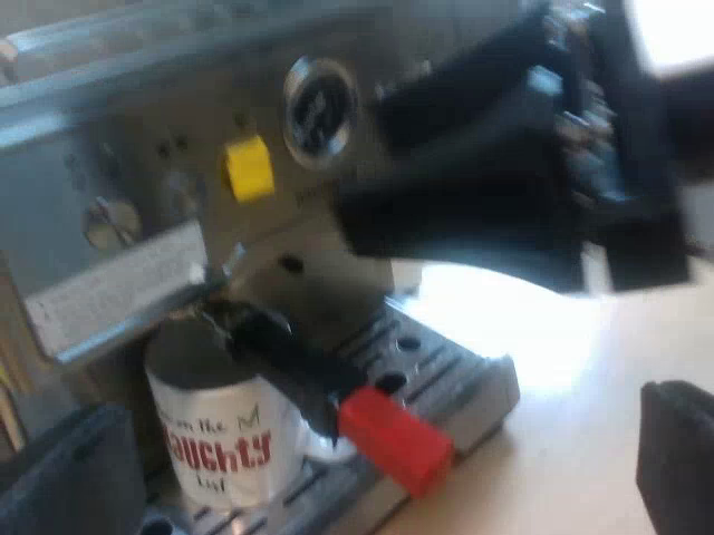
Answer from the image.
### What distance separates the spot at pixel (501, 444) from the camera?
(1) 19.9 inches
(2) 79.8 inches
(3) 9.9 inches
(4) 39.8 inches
(1)

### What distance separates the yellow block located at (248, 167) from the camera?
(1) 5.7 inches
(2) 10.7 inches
(2)

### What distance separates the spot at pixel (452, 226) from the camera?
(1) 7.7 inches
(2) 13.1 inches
(1)

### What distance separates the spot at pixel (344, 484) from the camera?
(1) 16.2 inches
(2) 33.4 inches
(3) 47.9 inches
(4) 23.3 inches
(1)

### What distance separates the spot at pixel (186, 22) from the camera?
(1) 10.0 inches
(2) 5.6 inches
(1)

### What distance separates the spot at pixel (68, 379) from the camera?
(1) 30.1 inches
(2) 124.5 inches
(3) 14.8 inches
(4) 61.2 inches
(3)

